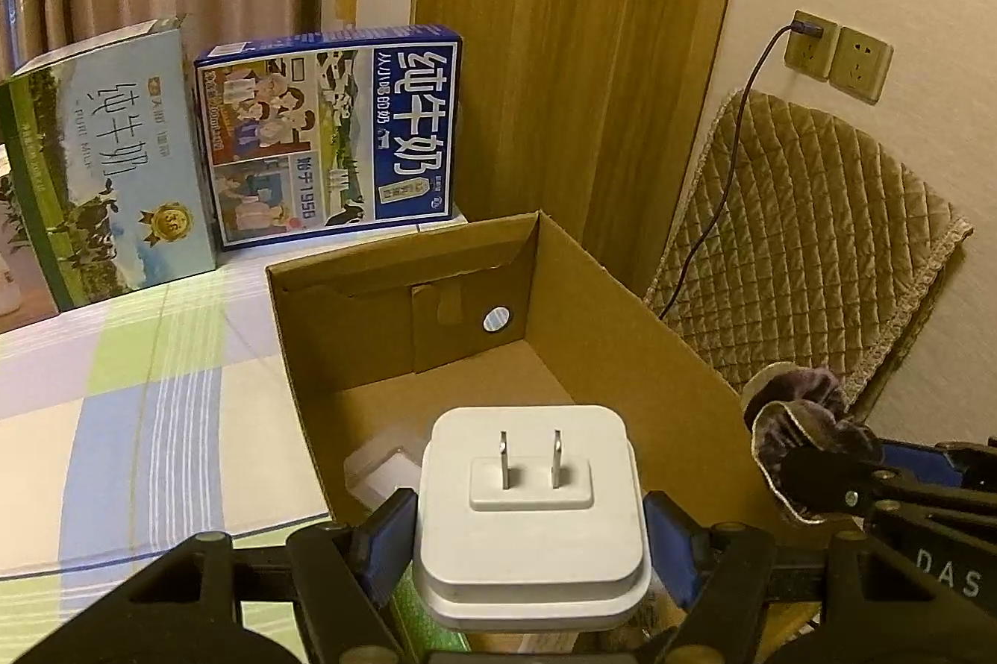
camera-nearest of the white square two-prong plug adapter and the open brown cardboard box: the white square two-prong plug adapter
width of the white square two-prong plug adapter in scene: 0.053 m
